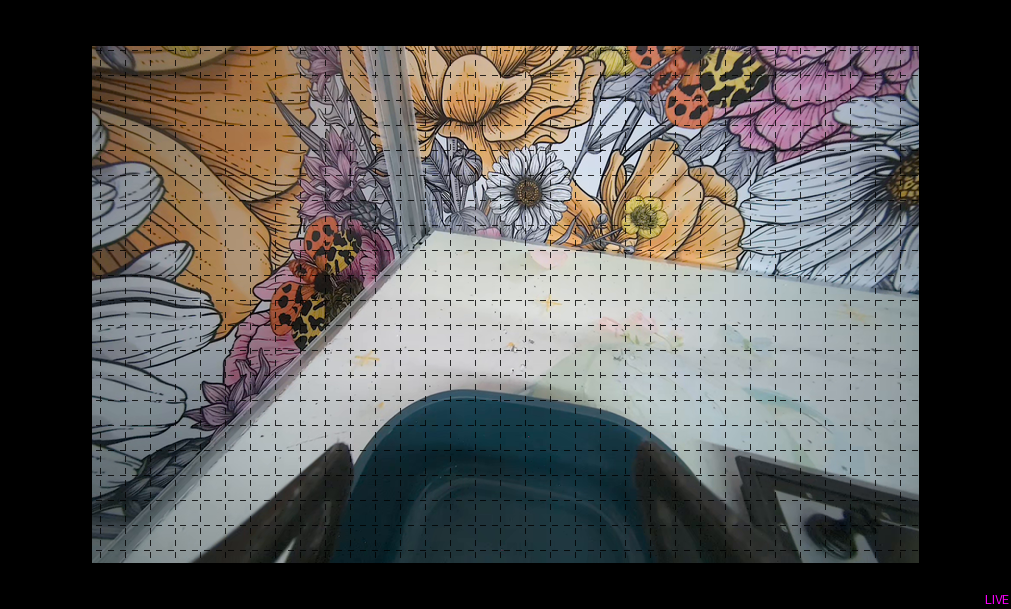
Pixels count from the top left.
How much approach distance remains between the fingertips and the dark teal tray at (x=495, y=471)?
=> 5.8 cm.
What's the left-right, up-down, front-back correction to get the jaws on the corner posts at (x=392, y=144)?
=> 14.4 cm left, 8.1 cm up, 40.9 cm forward.
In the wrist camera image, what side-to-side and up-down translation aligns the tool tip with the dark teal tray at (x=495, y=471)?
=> 0.2 cm right, 9.1 cm down.
